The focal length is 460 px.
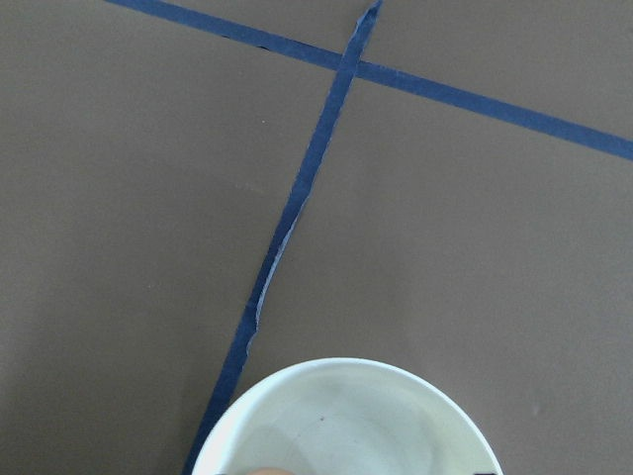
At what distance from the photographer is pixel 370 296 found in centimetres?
22.9

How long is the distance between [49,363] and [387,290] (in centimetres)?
17.6

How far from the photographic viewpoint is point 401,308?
227 mm

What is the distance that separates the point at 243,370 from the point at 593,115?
22.0 cm

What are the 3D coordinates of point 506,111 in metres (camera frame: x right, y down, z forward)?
(0.099, -0.067, 0.239)

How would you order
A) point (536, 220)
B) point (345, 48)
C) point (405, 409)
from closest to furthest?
point (405, 409) → point (536, 220) → point (345, 48)

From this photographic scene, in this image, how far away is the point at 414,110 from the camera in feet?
0.798

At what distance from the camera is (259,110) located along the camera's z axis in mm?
249

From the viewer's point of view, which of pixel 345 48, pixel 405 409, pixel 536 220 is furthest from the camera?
pixel 345 48

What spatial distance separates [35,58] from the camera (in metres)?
0.264

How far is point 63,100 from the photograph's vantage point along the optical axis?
0.259 m

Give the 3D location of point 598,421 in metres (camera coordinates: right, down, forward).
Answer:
(0.131, 0.084, 0.213)

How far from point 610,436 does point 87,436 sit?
0.821 ft

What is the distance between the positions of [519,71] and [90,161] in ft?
0.773

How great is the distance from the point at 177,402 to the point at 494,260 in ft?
0.563

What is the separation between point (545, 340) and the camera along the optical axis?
0.722 ft

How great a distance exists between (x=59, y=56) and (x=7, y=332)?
15.6 cm

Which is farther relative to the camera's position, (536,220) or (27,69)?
(27,69)

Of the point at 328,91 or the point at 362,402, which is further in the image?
the point at 328,91

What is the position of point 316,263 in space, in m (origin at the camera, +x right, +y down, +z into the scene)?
(0.000, 0.012, 0.234)

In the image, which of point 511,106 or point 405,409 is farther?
point 511,106

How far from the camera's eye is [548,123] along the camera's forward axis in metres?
0.237

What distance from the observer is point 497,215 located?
0.231m
